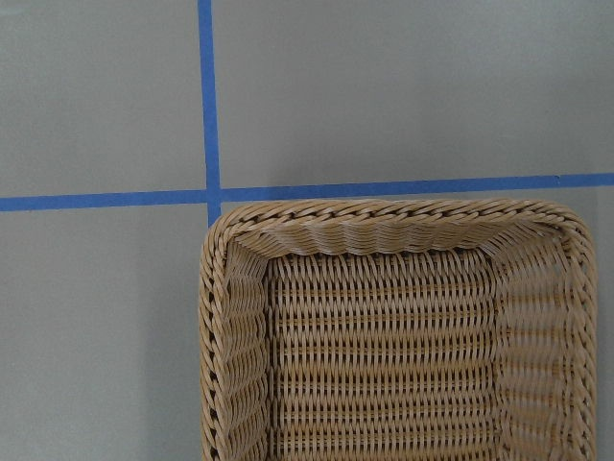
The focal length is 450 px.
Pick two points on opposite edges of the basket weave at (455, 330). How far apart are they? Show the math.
Real size: about 24.7 cm
Edges: (200, 330), (594, 330)
Apparent size = 594 - 200 = 394 px
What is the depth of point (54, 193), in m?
0.330
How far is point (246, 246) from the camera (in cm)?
28.9
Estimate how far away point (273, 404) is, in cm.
32.2
